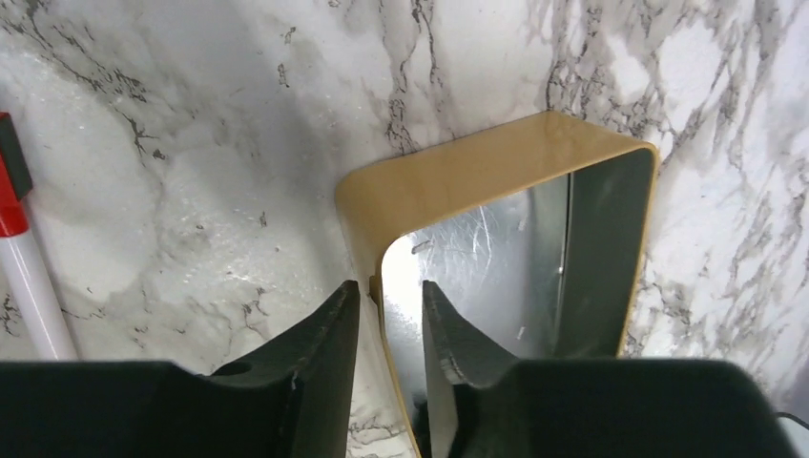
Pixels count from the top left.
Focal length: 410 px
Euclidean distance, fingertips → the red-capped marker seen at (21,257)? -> Approximately 114 millimeters
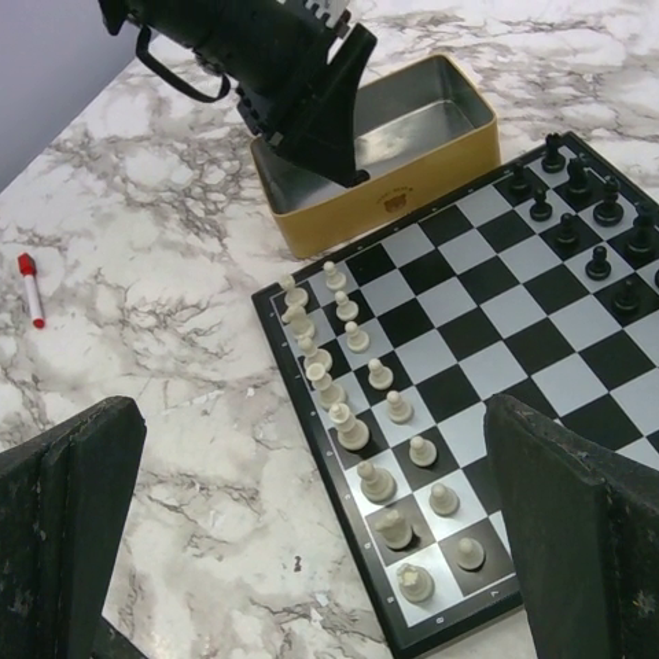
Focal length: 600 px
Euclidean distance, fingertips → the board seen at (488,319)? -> Approximately 270 millimeters
